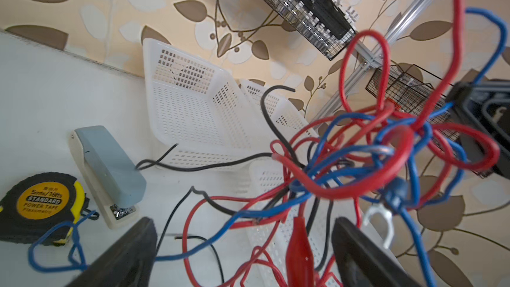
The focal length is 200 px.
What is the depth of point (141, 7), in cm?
48.1
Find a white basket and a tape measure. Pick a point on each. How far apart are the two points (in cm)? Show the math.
White basket: at (203, 117), depth: about 56.0 cm
Tape measure: at (47, 199), depth: about 22.2 cm
Difference in the image plane: about 13.4 cm
Depth difference = 56.0 - 22.2 = 33.8 cm
Total distance = sqrt(difference in the image plane^2 + depth difference^2) = sqrt(13.4^2 + 33.8^2) = 36.4 cm
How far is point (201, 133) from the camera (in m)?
0.504
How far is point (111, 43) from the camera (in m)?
0.506
